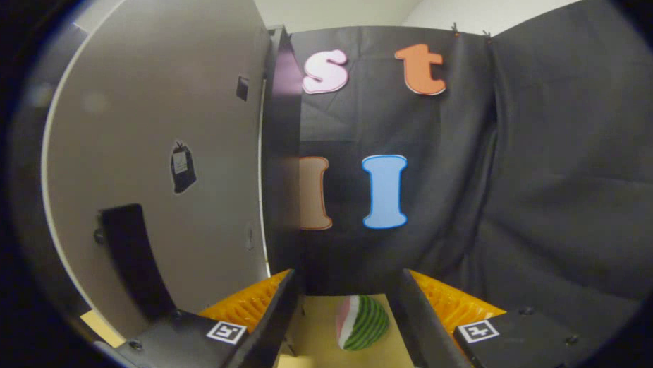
What distance separates the spot at 391,187 from the camera (millimeters)? Leave out the unit.
Answer:
826
For this image, determine the depth of the spot at 313,195. (in millimeters) Leave out the unit.
Answer:
856
camera to the spot at 476,285 distance pls
(in millimeters) Leave out the unit.
Answer:
736
Estimate how far from the lens the spot at 338,205 is. (in millimeters) Leave out the unit.
Answer:
863
Using depth, how far is the spot at 478,263 from the spot at 476,285 (millimeters)? Leave out the unit.
Answer:
122
What is the distance between the camera and the spot at 478,263 (millimeters)? Leave out the unit.
Answer:
751
What depth would a depth sensor at the camera report for the spot at 322,287 (millimeters)? Leave out the unit.
Answer:
902
